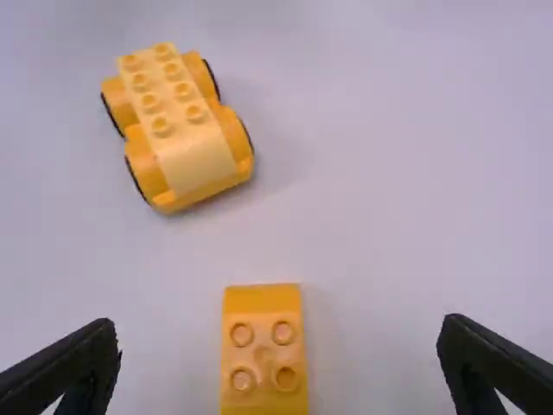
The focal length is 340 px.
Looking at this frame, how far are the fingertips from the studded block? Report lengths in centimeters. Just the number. 3.3
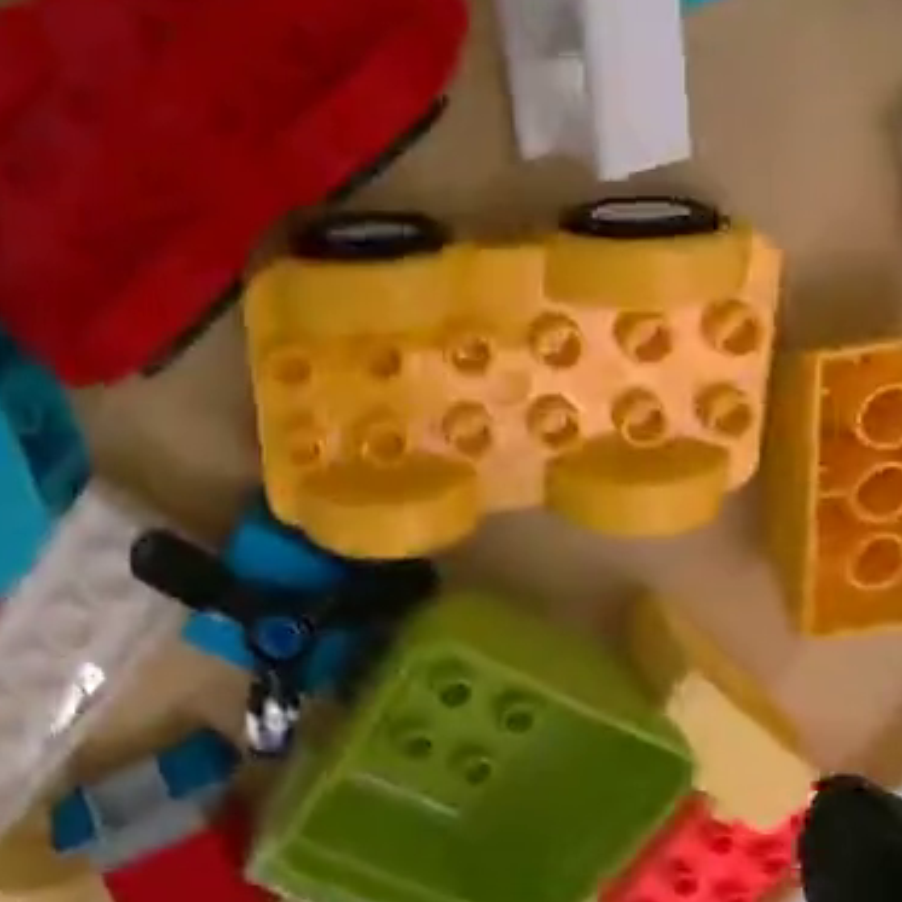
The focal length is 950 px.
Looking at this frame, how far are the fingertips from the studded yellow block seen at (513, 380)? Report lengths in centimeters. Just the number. 10.0
